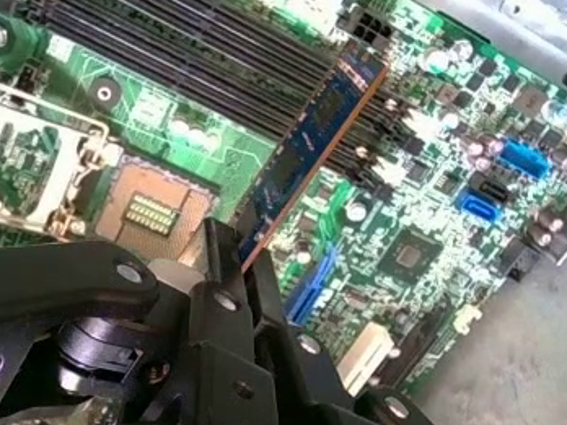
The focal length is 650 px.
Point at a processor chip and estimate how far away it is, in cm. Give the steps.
Location: (414, 253)
Endpoints: (395, 278), (423, 236)
Size in pixels = sqrt((423 - 395)**2 + (278 - 236)**2) = 50 px
Real size ~ 2.2 cm
Depth = focal length * real size / size in pixels = 650 * 2.2 / 50 = 28.6 cm
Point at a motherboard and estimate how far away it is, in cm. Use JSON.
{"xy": [167, 33], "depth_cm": 23.5}
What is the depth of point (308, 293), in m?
0.282
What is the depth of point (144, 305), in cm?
11.2
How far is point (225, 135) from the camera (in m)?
0.256
